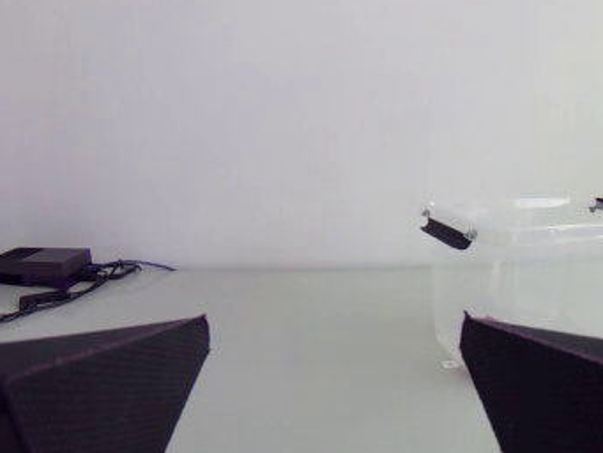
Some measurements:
the spot at pixel (15, 379) distance from viewpoint: 4 cm
range to the container at (545, 271): 34 cm
the spot at pixel (557, 386) depth value: 6 cm
Euclidean the container at (545, 271)–the spot at pixel (439, 117): 48 cm
